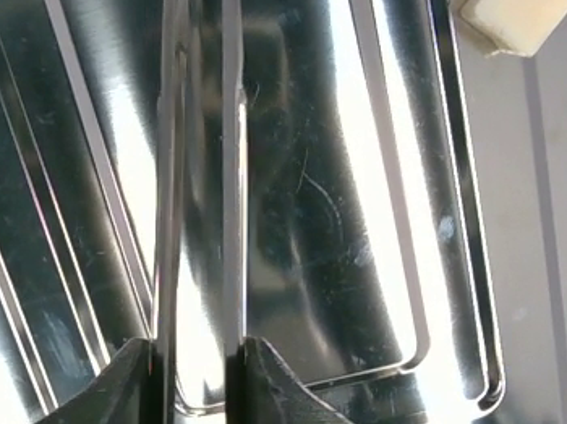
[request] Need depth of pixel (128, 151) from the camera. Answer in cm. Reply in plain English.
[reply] Pixel (128, 151) sits 19 centimetres from the camera.
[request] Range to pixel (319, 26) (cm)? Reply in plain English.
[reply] The distance from the camera to pixel (319, 26) is 19 centimetres.
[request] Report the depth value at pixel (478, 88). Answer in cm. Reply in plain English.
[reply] The distance between the lens and pixel (478, 88) is 20 centimetres.
